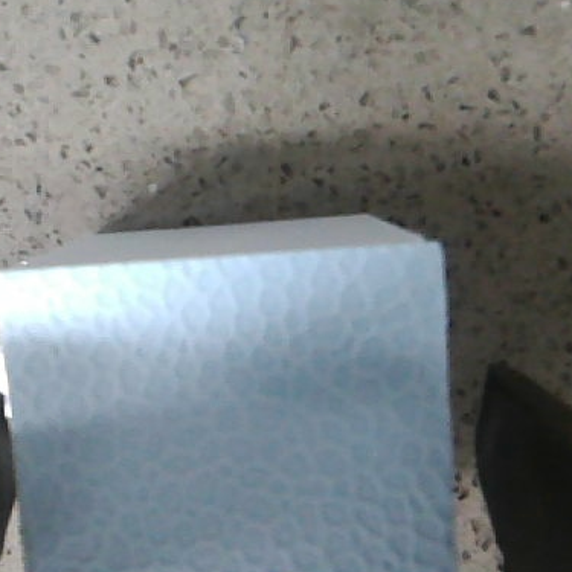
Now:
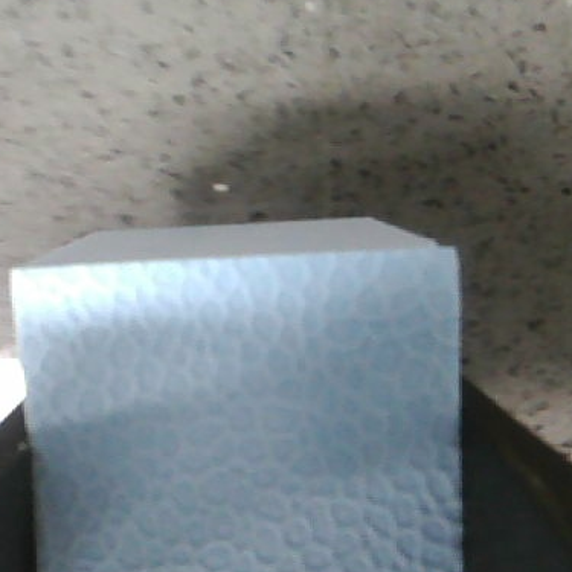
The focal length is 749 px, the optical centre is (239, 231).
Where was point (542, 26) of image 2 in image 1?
[531, 30]
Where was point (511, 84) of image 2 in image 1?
[492, 93]
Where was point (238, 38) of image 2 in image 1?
[187, 16]
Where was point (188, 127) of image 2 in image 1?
[122, 113]
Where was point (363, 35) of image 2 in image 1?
[330, 24]
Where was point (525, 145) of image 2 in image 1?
[501, 163]
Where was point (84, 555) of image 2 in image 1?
moved
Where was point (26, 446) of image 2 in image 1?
on the gripper
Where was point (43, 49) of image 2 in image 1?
out of view
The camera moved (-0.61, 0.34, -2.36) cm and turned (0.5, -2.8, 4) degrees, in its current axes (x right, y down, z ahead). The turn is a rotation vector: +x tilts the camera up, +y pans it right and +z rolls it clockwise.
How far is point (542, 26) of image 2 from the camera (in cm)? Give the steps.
Same point in image 1: (531, 30)
Lens distortion: small
Without the rotation = (531, 30) rotated by (-0.5, 2.8, -4) degrees = (558, 12)
Shift in x = 558 − 542 = 16 px
Pixels from centre = 558 − 239 = 319 px
Depth = (focal length × move right − pixels from centre × move ahead) ÷ shift = (749 × (-0.61) − 319 × (-2.36)) ÷ 16 = (-456.89 − (-752.84)) ÷ 16 = 295.95 ÷ 16 = 18.5 cm
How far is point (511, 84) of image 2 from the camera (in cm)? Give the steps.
Same point in image 1: (492, 93)
Lens distortion: small
Without the rotation = (492, 93) rotated by (-0.5, 2.8, -4) degrees = (523, 79)
Shift in x = 523 − 511 = 12 px
Pixels from centre = 523 − 239 = 284 px
Depth = (focal length × move right − pixels from centre × move ahead) ÷ shift = (749 × (-0.61) − 284 × (-2.36)) ÷ 12 = (-456.89 − (-670.24)) ÷ 12 = 213.35 ÷ 12 = 17.8 cm
